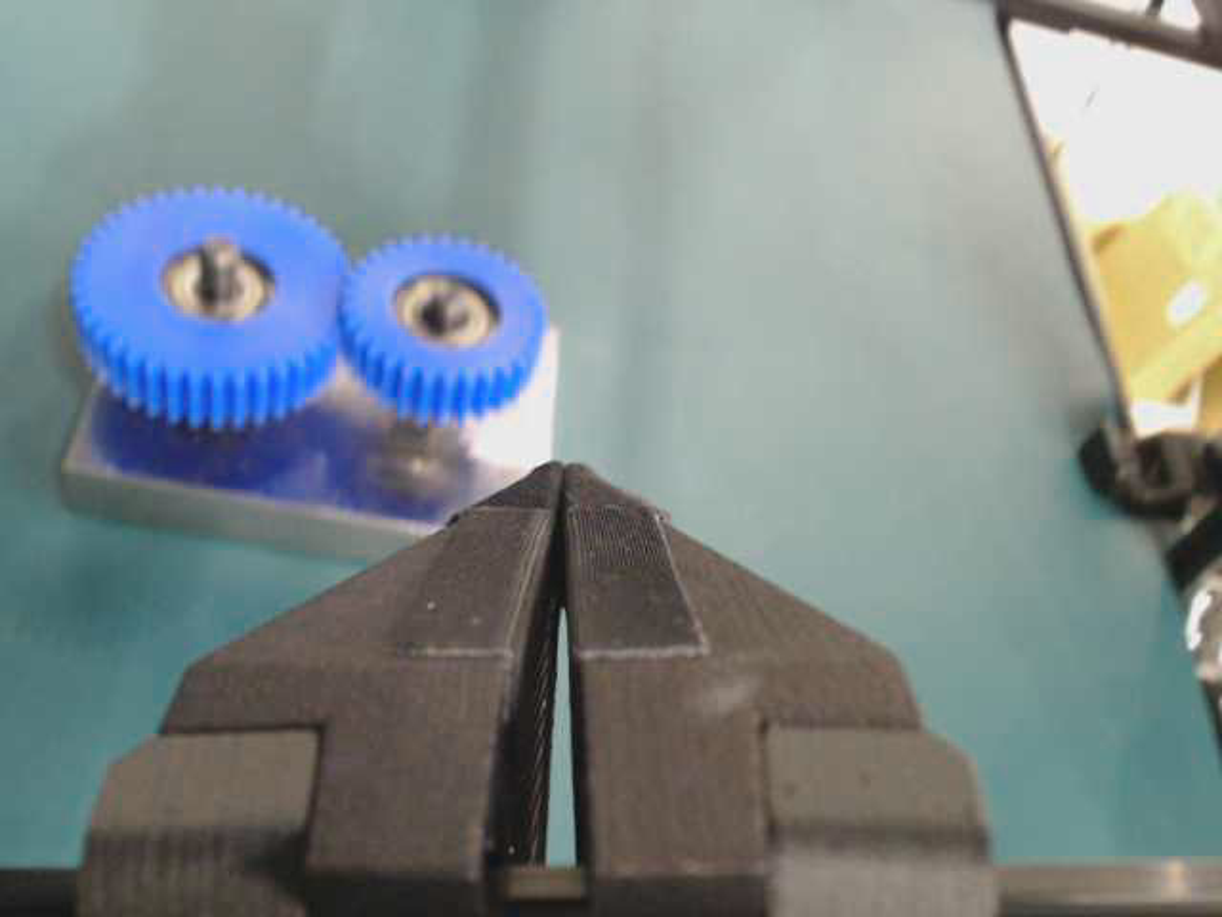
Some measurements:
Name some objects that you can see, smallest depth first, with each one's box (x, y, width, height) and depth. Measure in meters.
blue plastic gear: [71, 189, 277, 241]; 0.352 m
blue plastic gear: [340, 239, 208, 185]; 0.362 m
silver metal block: [61, 329, 498, 231]; 0.399 m

